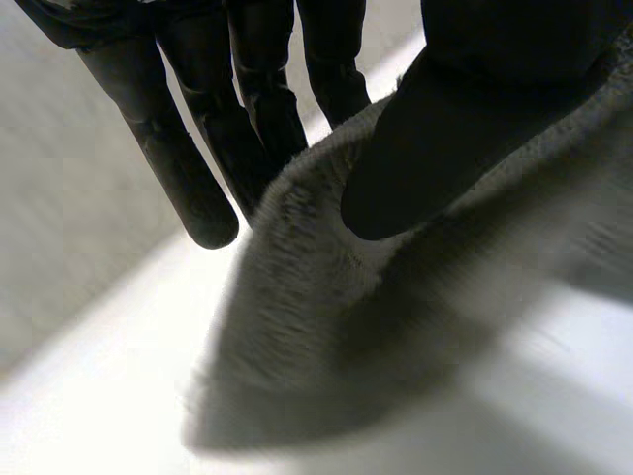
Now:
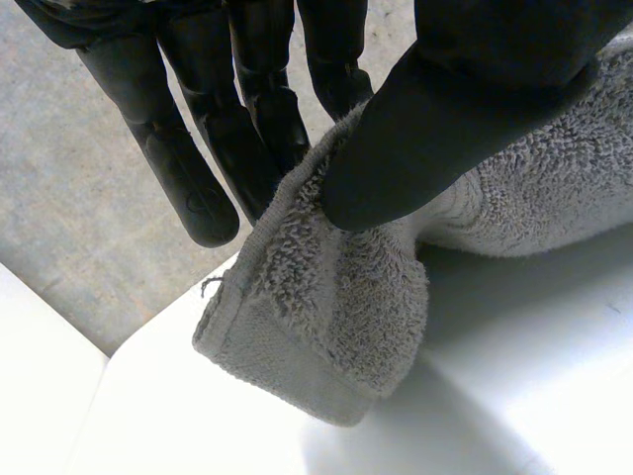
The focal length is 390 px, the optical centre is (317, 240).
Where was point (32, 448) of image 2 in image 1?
out of view
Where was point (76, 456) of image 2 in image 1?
out of view
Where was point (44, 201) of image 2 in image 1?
out of view
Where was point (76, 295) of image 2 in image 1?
out of view
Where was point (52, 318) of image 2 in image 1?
out of view
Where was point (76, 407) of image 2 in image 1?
out of view
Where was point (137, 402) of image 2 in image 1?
out of view
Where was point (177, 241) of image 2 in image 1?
[41, 283]
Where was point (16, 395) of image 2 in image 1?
out of view
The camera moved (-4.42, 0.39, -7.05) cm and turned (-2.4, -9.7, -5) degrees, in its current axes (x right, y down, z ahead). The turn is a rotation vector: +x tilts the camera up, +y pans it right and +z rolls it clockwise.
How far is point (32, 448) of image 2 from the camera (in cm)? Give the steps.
In image 1: out of view, so can't triangulate
Depth by eye ≈ 35.8 cm
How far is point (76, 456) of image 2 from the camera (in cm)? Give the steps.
In image 1: out of view, so can't triangulate
Depth by eye ≈ 38.2 cm
